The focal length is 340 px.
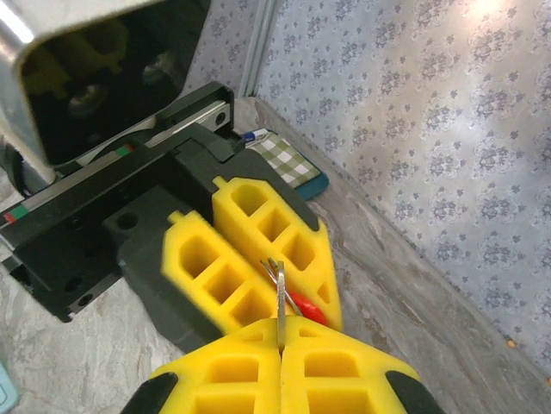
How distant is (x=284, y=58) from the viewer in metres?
0.849

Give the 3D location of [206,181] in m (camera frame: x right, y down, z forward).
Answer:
(-0.023, -0.009, 0.111)

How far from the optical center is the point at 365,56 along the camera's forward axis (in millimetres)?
677

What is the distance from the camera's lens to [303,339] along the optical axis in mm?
75

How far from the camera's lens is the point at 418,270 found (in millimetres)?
653

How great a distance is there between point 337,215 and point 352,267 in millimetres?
127

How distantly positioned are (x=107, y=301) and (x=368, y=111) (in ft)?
1.950

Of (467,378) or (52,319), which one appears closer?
(52,319)

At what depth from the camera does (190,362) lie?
6.8 centimetres

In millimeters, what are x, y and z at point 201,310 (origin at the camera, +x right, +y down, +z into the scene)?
(-21, 29, 94)

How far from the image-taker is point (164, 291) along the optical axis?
93 millimetres

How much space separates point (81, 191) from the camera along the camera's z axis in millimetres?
99

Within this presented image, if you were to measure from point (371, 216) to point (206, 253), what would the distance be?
65.7 centimetres

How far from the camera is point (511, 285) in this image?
1.924 feet

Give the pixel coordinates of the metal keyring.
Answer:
(281,291)

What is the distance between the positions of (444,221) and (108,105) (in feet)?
2.216

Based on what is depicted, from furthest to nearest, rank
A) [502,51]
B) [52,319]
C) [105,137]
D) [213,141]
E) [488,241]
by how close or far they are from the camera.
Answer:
1. [488,241]
2. [502,51]
3. [52,319]
4. [213,141]
5. [105,137]

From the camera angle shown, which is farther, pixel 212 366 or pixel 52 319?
pixel 52 319
